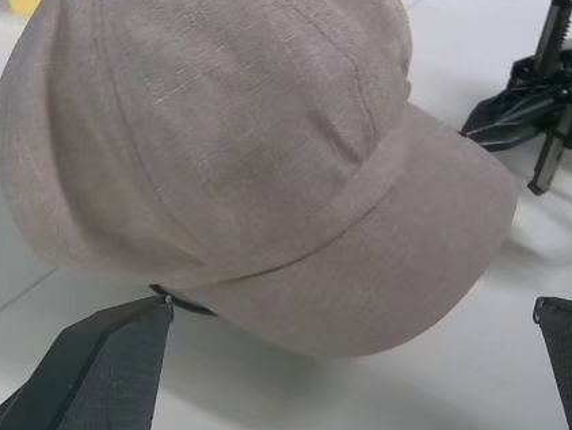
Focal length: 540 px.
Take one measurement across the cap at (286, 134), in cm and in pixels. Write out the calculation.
Real span ≈ 20.2 cm
Edges: (19, 39), (511, 215)
Apparent span = √((511 − 19)² + (215 − 39)²) = 523 px
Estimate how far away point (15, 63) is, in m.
0.187
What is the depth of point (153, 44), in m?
0.164
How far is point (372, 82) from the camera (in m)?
0.179
